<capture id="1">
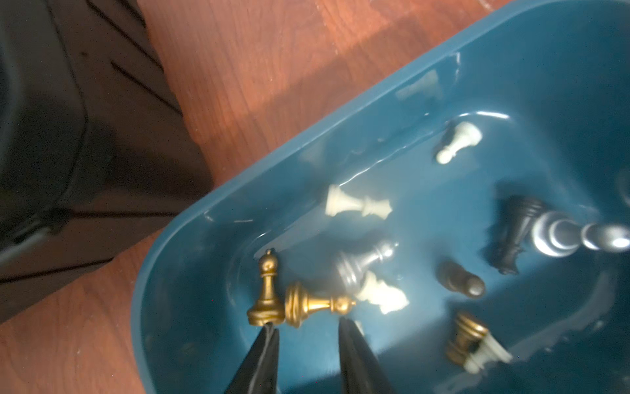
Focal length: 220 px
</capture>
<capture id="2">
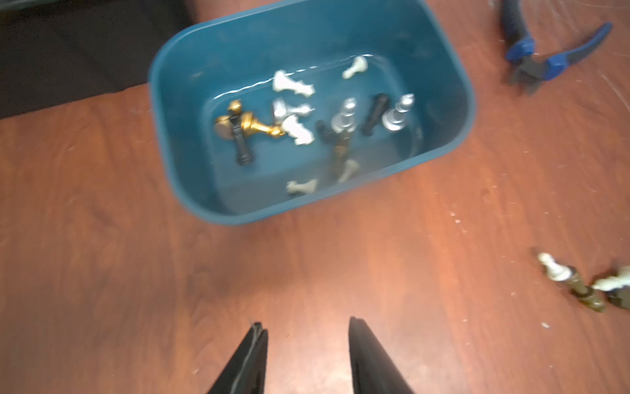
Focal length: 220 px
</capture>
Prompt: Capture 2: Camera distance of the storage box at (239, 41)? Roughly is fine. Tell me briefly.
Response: That's 0.20 m.

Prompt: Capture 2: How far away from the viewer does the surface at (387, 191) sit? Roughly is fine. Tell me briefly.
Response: 0.23 m or so.

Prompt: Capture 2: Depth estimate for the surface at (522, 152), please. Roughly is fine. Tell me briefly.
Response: I'd estimate 0.24 m.

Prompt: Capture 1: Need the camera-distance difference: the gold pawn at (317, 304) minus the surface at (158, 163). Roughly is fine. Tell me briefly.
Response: 0.03 m.

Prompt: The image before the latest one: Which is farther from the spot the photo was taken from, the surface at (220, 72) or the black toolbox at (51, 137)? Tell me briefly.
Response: The surface at (220, 72) is the farther one.

